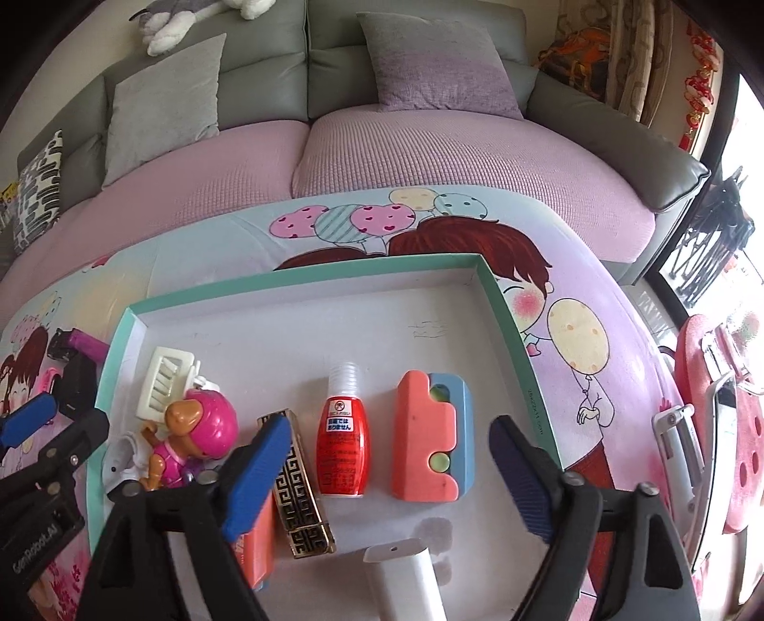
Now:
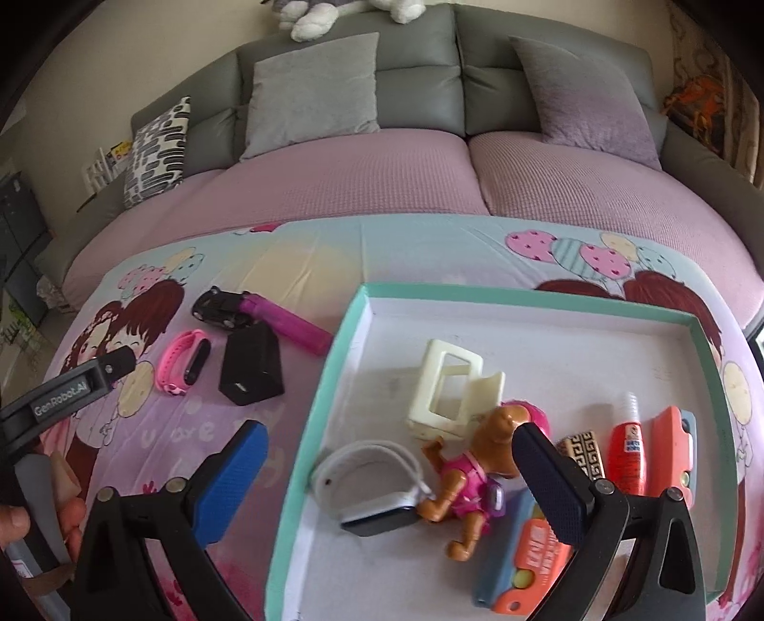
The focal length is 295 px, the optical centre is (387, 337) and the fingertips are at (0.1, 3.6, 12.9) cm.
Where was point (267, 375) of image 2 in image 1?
[80, 394]
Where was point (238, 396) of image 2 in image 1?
[73, 414]
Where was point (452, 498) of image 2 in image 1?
[157, 478]
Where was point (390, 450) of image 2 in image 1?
[131, 439]
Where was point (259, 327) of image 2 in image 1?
[78, 357]
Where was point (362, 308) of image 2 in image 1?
[131, 326]
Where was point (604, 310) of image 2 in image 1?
[345, 274]
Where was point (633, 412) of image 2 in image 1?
[347, 385]
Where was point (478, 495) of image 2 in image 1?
[178, 475]
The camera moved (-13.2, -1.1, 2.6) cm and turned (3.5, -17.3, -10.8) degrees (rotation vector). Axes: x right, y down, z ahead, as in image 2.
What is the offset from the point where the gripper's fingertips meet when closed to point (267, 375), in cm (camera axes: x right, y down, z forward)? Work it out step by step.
Match in image 1: (80, 394)
Lens distortion: too large to triangulate
Depth by eye ≈ 18.1 cm
Right of the camera ≈ -7.9 cm
Down from the camera ≈ 2.5 cm
Offset = (right, down, depth) − fingertips = (-7.9, 2.5, 18.1) − (0.1, 3.6, 12.9) = (-8.0, -1.1, 5.2) cm
If I closed now, would that point be between the fingertips? no
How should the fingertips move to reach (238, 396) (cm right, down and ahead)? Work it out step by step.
Match in image 1: (73, 414)
Lens distortion: too large to triangulate
Depth by eye ≈ 18.7 cm
Right of the camera ≈ -10.5 cm
Down from the camera ≈ 4.2 cm
Offset = (right, down, depth) − fingertips = (-10.5, 4.2, 18.7) − (0.1, 3.6, 12.9) = (-10.6, 0.6, 5.8) cm
If I closed now, would that point be between the fingertips? no
